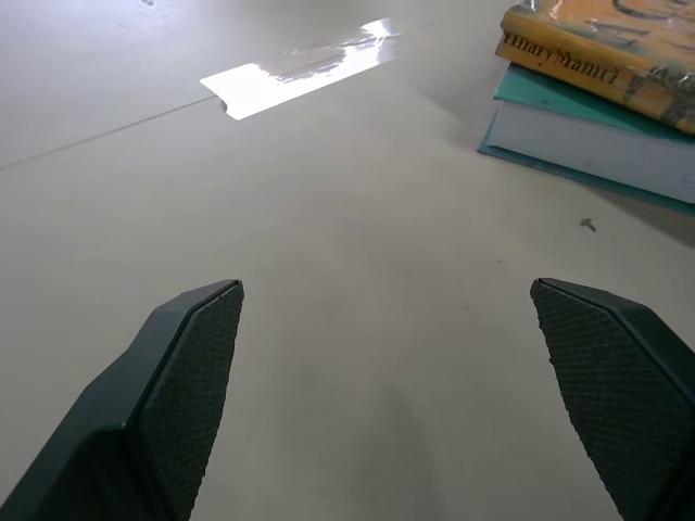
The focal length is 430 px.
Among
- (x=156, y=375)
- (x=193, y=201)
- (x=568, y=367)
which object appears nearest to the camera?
(x=156, y=375)

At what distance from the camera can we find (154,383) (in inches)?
2.40

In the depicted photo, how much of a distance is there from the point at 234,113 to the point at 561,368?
248 millimetres

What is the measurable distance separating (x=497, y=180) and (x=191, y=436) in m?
0.220

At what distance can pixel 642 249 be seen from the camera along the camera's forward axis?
213 millimetres

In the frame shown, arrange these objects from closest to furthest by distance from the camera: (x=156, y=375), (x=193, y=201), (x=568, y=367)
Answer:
(x=156, y=375)
(x=568, y=367)
(x=193, y=201)

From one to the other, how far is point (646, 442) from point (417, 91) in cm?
27.8

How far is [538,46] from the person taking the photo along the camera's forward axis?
240mm

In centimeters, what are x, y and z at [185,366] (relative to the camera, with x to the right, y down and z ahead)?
(-2.6, 1.7, 6.9)

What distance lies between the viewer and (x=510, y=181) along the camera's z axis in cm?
24.4

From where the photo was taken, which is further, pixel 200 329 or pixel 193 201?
pixel 193 201

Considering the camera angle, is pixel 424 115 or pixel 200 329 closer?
pixel 200 329

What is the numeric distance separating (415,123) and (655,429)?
24.3cm

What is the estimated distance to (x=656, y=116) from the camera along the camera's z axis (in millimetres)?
221

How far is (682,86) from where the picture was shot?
0.210 meters

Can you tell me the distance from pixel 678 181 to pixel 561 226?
0.239 ft

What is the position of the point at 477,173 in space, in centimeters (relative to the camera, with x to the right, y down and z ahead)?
(7.5, -5.2, 24.7)

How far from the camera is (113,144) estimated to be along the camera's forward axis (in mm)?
248

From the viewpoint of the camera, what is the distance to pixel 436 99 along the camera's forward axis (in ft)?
0.968

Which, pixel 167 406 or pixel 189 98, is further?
pixel 189 98

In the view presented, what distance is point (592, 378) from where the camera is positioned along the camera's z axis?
79 millimetres

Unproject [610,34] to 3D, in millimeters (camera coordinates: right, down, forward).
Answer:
(147, -128, 236)
